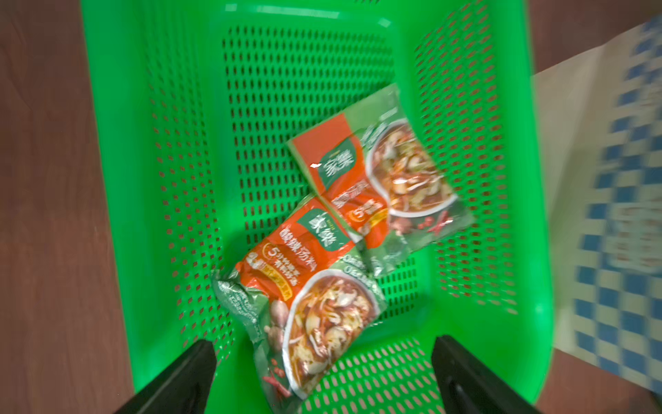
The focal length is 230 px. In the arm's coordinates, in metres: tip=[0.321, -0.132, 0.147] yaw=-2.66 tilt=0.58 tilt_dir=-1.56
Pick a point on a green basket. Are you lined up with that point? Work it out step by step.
Green basket: pixel (142, 179)
Going straight down, the gripper lands at: (294, 284)
Error right in the image ≈ -0.085 m
Error up in the image ≈ 0.068 m
Image right, in the arm's axes = (cos(yaw), sin(yaw)) = (cos(-2.66), sin(-2.66)) = (-0.886, -0.463)
Image up, in the arm's axes = (-sin(yaw), cos(yaw)) = (0.463, -0.886)
Move = error right × image right + error up × image up = -0.085 × (-0.886, -0.463) + 0.068 × (0.463, -0.886) = (0.107, -0.021) m
Target = tip + move = (0.321, -0.132) + (0.107, -0.021) = (0.428, -0.153) m
Length of the move = √(0.107² + (-0.021)²) = 0.109 m
Lined up (within 0.02 m)? 0.109 ≥ 0.02, so no
